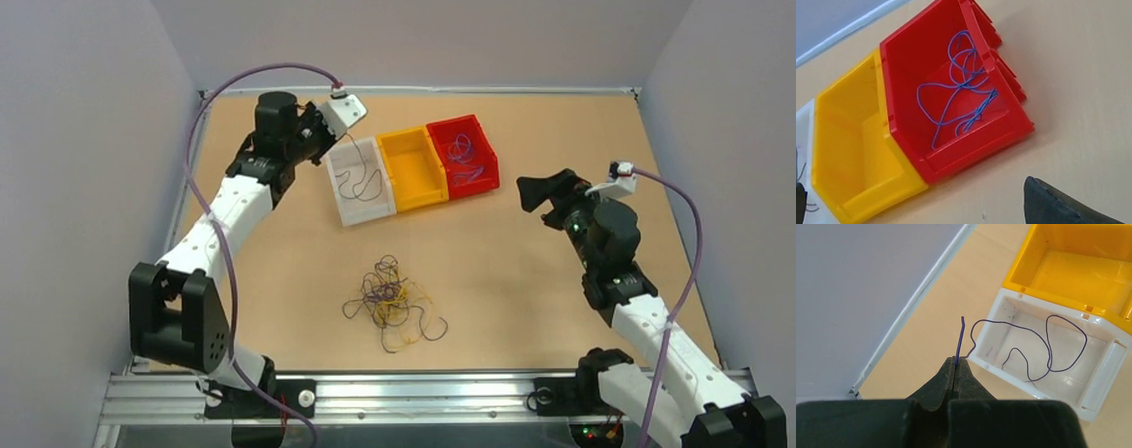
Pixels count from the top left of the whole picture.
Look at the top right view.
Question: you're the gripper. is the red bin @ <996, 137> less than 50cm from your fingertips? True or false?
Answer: True

